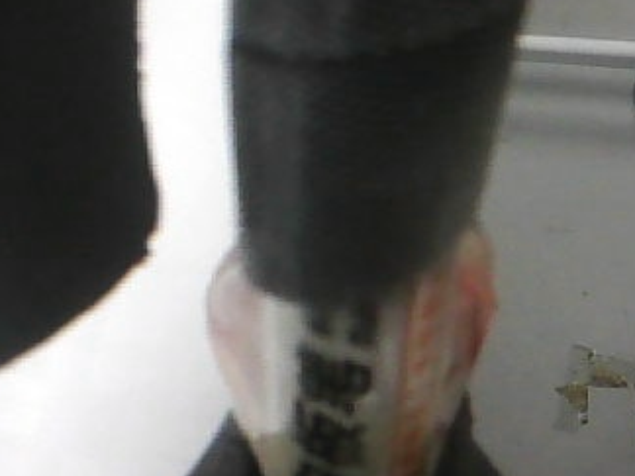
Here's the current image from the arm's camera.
| lens-to-point at x=22, y=87 distance | 7.2 cm |
| the point at x=385, y=357 camera range | 8.2 cm |
| the point at x=634, y=222 z distance from camera | 118.1 cm |
| front-most of the point at x=520, y=194, the point at x=379, y=332 | the point at x=379, y=332 |
| distance camera to the point at x=604, y=363 | 111.9 cm |
| the point at x=63, y=136 distance from the point at x=634, y=222 | 117.5 cm |
| the point at x=63, y=136 depth | 8.1 cm |
